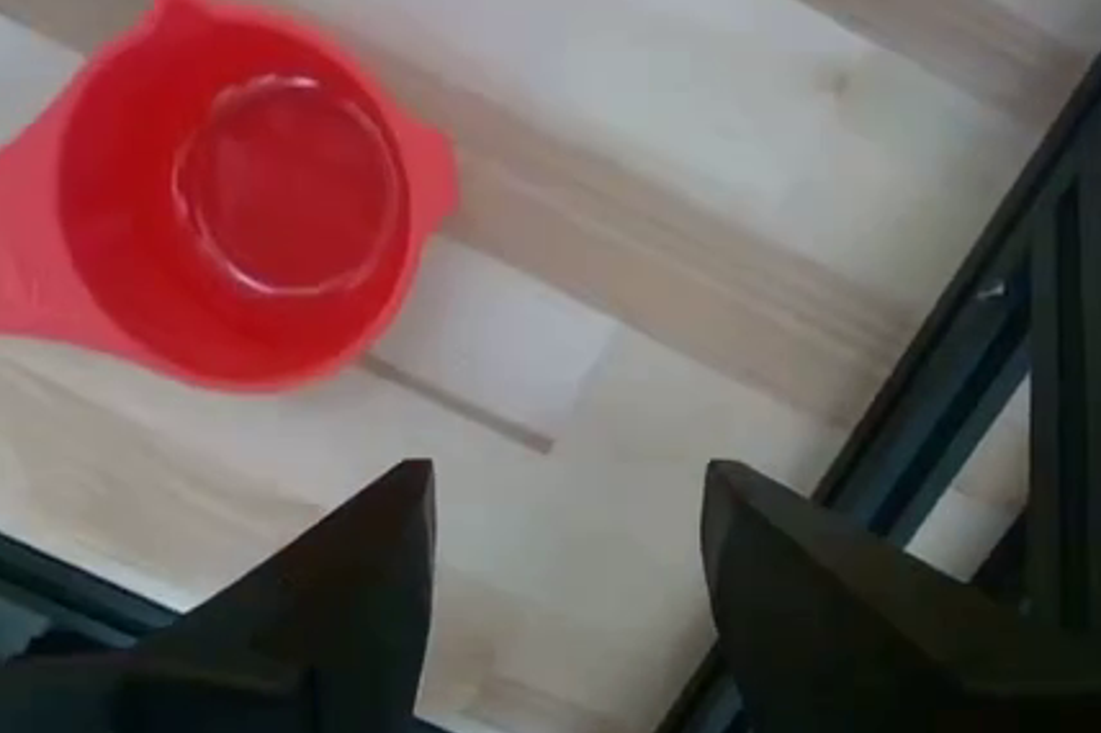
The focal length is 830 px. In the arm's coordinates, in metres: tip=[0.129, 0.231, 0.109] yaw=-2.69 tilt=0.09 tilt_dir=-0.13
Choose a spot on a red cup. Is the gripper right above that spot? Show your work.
Red cup: pixel (214, 225)
Spot straight below the gripper: (573, 291)
Offset right in the picture ≈ -0.092 m
Offset up in the picture ≈ 0.018 m
Picture right, in the arm's axes = (cos(yaw), sin(yaw)) = (cos(-2.69), sin(-2.69)) = (-0.900, -0.436)
Picture up, in the arm's axes = (-sin(yaw), cos(yaw)) = (0.436, -0.900)
Move = offset right × picture right + offset up × picture up = -0.092 × (-0.900, -0.436) + 0.018 × (0.436, -0.900) = (0.091, 0.024) m
Goal = tip + move = (0.129, 0.231) + (0.091, 0.024) = (0.220, 0.255) m
Distance to move = √(0.091² + 0.024²) = 0.094 m
Lined up (within 0.02 m)? 0.094 ≥ 0.02, so no
